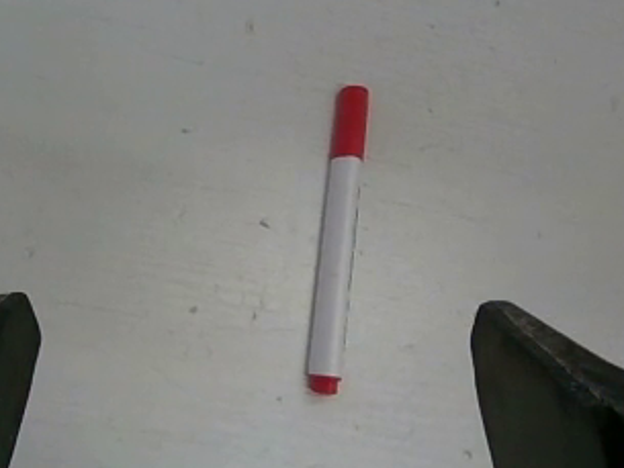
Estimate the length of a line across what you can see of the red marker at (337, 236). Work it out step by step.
Actual size ≈ 12.3 cm
Edge pixels: (321, 393), (354, 86)
Size in pixels = √((354 − 321)² + (393 − 86)²) = 309 px
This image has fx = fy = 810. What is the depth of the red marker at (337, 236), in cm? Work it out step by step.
Distance = focal length × actual size ÷ size in pixels = 810 × 12.3 ÷ 309 = 32.2 cm
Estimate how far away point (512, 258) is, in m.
0.336
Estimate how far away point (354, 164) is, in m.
0.321
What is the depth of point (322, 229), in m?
0.320
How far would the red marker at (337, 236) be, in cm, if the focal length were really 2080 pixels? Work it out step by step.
Distance = focal length × actual size ÷ size in pixels = 2080 × 12.3 ÷ 309 = 82.8 cm
